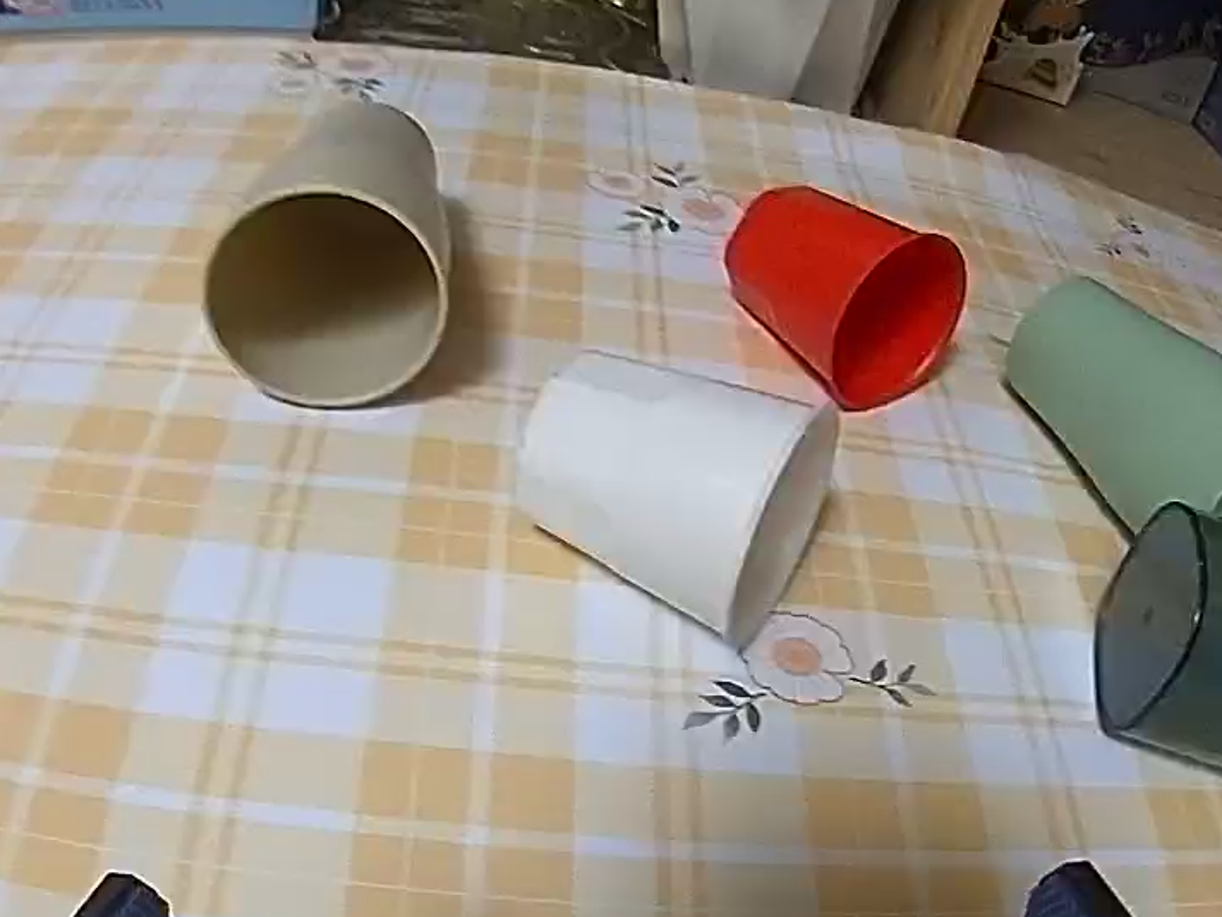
Estimate how far from the lens the white cup at <689, 481> is. I need it in inches. Just the number. 9.5
Could you work out the distance between the beige plastic cup at <326, 280> and the white cup at <689, 481> in inches? Just the number. 5.8
is the white cup at <689, 481> thinner than 1.6 inches across
Return a boolean. false
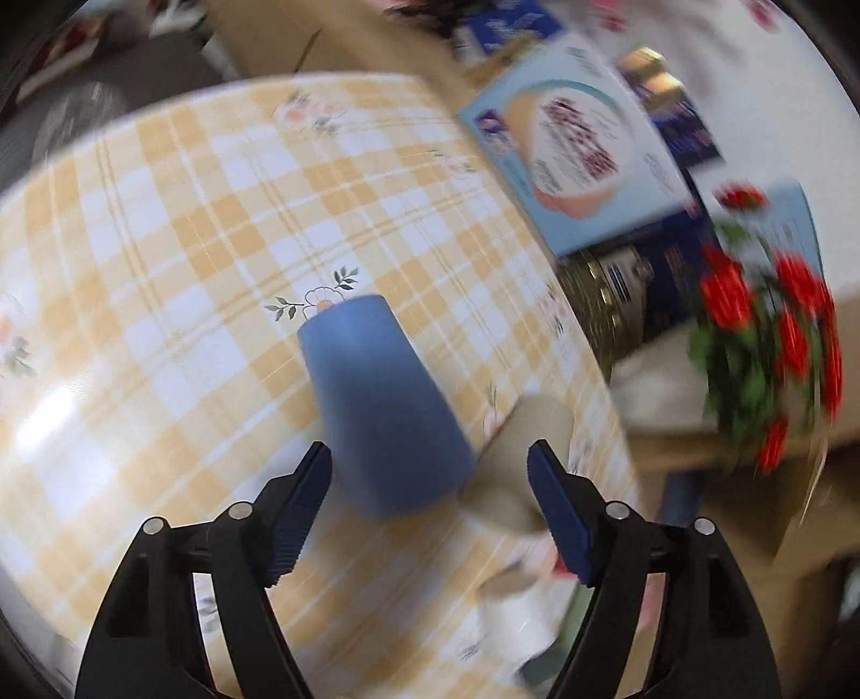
Estimate how far from the lens the blue cup is. I need it in inches. Just the number. 5.7
is the blue cup thinner than 2 inches across
Return a boolean. false
